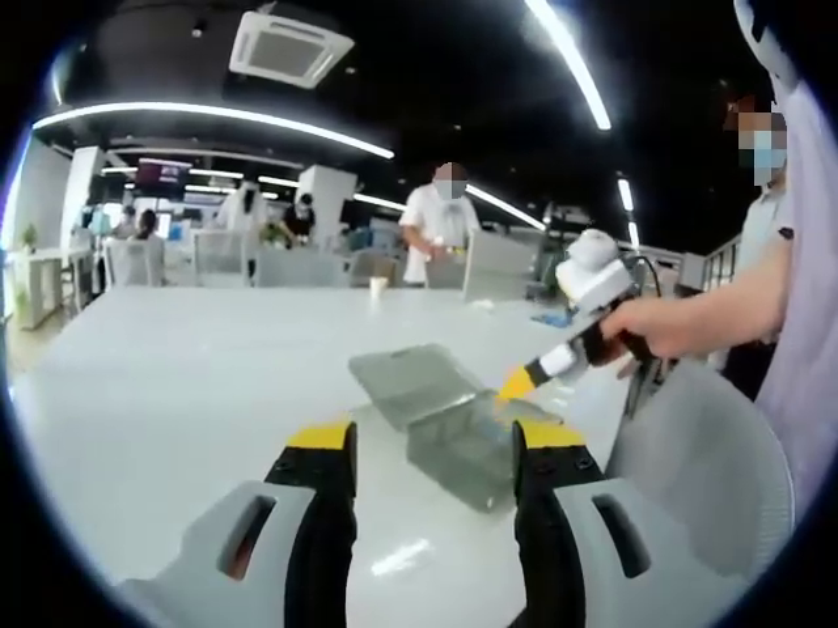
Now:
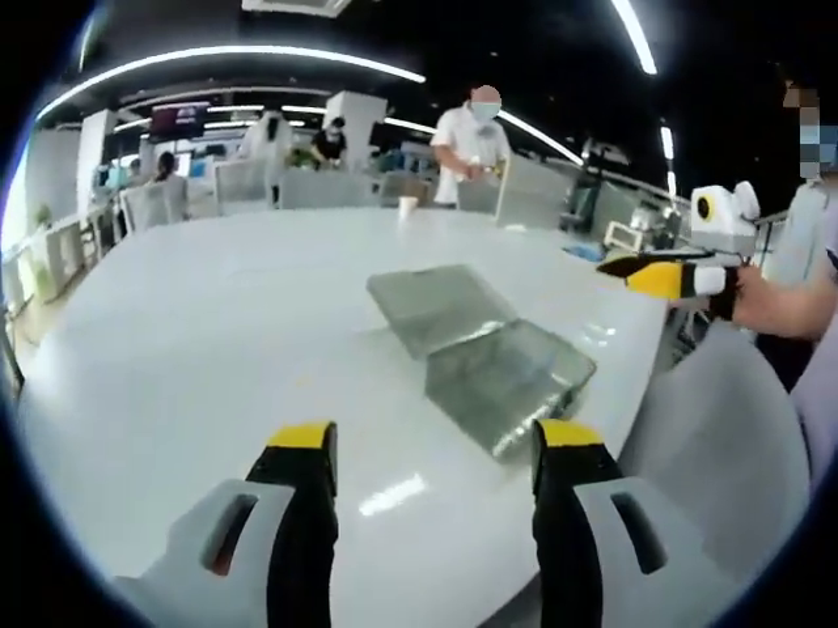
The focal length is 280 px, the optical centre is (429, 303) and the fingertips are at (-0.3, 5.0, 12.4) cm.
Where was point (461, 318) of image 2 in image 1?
[436, 391]
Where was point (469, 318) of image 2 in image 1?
[443, 391]
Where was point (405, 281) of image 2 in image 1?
[383, 362]
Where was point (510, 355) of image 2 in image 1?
[484, 422]
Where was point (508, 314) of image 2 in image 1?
[479, 386]
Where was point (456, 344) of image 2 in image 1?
[433, 414]
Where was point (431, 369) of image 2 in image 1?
[412, 438]
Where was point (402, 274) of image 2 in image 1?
[380, 355]
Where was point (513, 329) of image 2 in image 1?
[485, 398]
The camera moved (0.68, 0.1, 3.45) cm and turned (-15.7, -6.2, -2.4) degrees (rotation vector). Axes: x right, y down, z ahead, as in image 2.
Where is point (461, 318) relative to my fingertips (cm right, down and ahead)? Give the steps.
In image 1: (436, 391)
Lens distortion: small
Corrected for the turn = (436, 391) rotated by (15.7, 6.2, 2.4) degrees = (464, 313)
Disparity in y = 313 - 318 = -5 px, too small to triangulate
Depth: about 32.5 cm
Right of the camera = (x - centre x) * depth / focal length = (461 - 429) * 32.5 / 280 = 3.7 cm
Down from the camera = (y - centre y) * depth / focal length = (318 - 303) * 32.5 / 280 = 1.7 cm
Offset = (right, down, depth) - fingertips = (3.7, 1.7, 32.5) - (-0.3, 5.0, 12.4) = (4.0, -3.3, 20.1) cm
Would closing now pinch that exact spot? no
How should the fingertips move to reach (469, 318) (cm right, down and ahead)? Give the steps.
In image 1: (443, 391)
Lens distortion: small
Corrected for the turn = (443, 391) rotated by (15.7, 6.2, 2.4) degrees = (470, 313)
Disparity in y = 313 - 318 = -5 px, too small to triangulate
Depth: about 32.9 cm
Right of the camera = (x - centre x) * depth / focal length = (469 - 429) * 32.9 / 280 = 4.7 cm
Down from the camera = (y - centre y) * depth / focal length = (318 - 303) * 32.9 / 280 = 1.8 cm
Offset = (right, down, depth) - fingertips = (4.7, 1.8, 32.9) - (-0.3, 5.0, 12.4) = (5.0, -3.2, 20.5) cm
Would closing now pinch that exact spot? no
